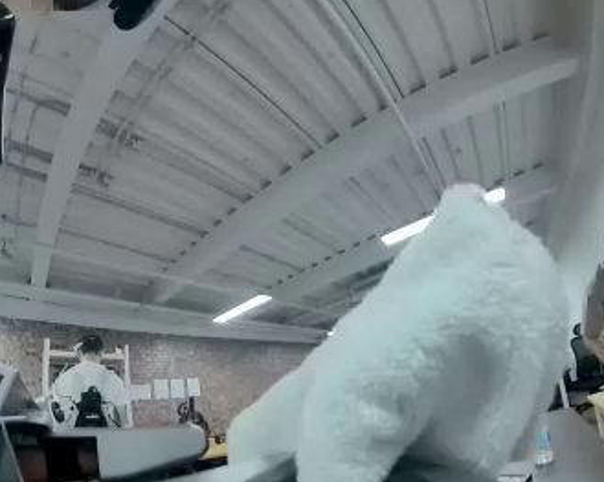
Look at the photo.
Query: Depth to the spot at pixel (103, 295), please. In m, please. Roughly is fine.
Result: 3.91 m
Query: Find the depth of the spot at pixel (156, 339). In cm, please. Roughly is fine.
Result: 414 cm
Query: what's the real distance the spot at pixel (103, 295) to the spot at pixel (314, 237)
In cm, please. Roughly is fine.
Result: 337 cm
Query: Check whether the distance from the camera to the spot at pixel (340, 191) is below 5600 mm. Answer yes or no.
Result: Yes
